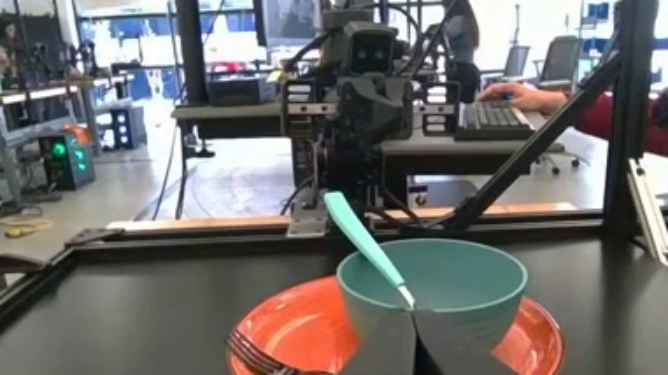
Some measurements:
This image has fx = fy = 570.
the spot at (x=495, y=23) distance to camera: 181.9 inches.
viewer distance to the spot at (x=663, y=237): 25.8 inches.
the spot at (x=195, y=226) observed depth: 33.1 inches.
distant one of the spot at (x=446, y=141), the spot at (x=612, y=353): The spot at (x=446, y=141).
